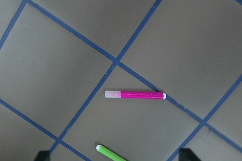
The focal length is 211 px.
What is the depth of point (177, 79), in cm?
46.0
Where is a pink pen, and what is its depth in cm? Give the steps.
Position in the image: (135, 95)
Edge pixels: (105, 94), (165, 96)
Apparent size = √((165 - 105)² + (96 - 94)²) = 60 px
Actual size ≈ 13.2 cm
Distance from the camera = focal length · actual size / apparent size = 211 · 13.2 / 60 = 46.4 cm
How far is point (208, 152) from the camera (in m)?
0.49
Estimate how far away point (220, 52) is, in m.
0.44
